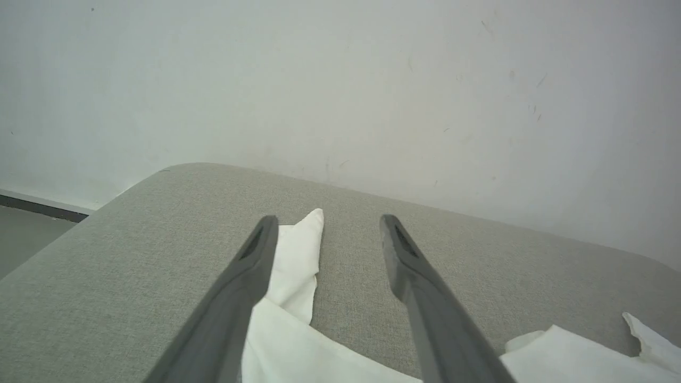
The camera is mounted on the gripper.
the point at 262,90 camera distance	21.9 inches
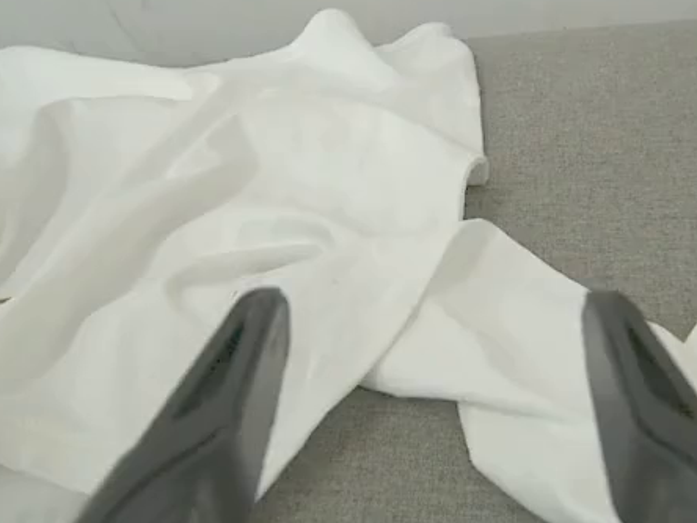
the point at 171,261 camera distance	13.5 inches
